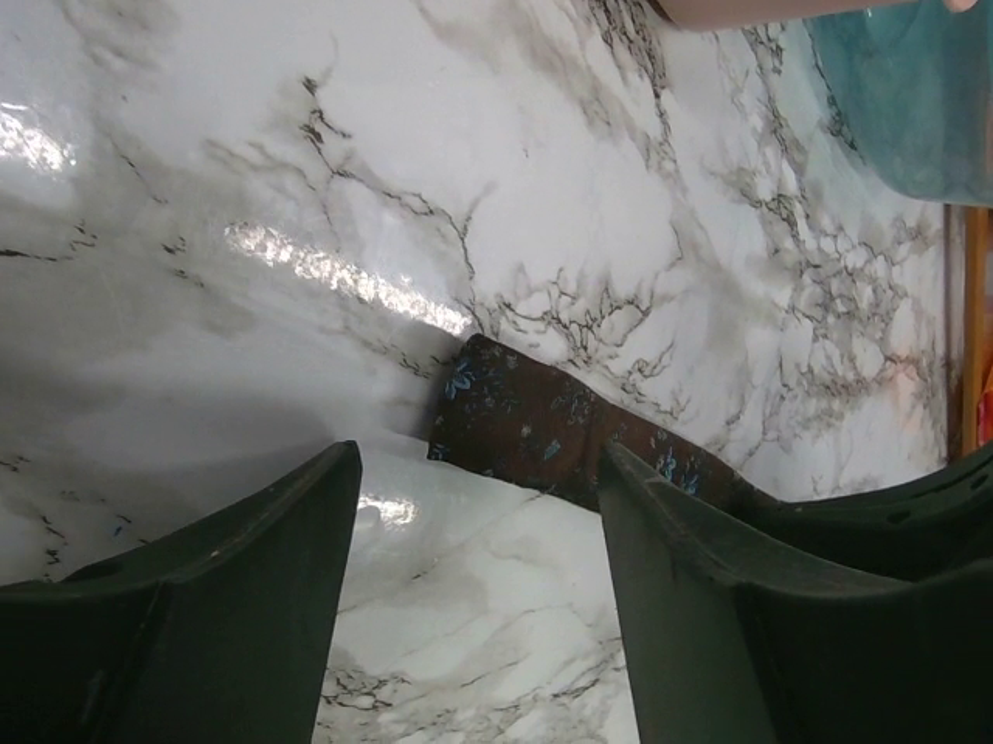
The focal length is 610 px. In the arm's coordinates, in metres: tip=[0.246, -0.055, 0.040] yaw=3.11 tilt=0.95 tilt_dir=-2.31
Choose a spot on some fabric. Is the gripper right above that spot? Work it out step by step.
Fabric: at (518, 422)
Where the gripper would land: (409, 430)
Offset right in the picture ≈ 0.034 m
Offset up in the picture ≈ -0.002 m
Picture right, in the arm's axes = (cos(yaw), sin(yaw)) = (cos(3.11), sin(3.11)) = (-1.000, 0.032)
Picture up, in the arm's axes = (-sin(yaw), cos(yaw)) = (-0.032, -1.000)
Move = offset right × picture right + offset up × picture up = 0.034 × (-1.000, 0.032) + (-0.002) × (-0.032, -1.000) = (-0.034, 0.003) m
New position = tip + move = (0.246, -0.055) + (-0.034, 0.003) = (0.212, -0.052) m
Distance to move = √((-0.034)² + 0.003²) = 0.034 m
Lined up (within 0.02 m)? 0.034 ≥ 0.02, so no
